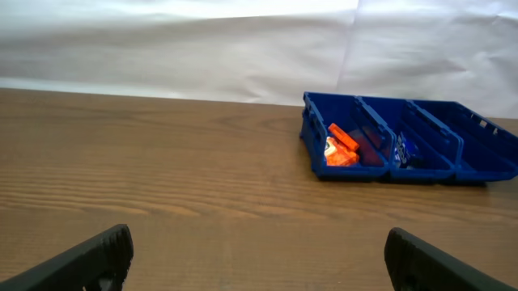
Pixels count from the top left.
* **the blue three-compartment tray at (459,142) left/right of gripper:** right
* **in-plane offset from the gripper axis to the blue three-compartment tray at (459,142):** right 274 mm / down 85 mm
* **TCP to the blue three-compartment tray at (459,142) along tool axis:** 278 mm
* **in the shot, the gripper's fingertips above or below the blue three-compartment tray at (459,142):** below
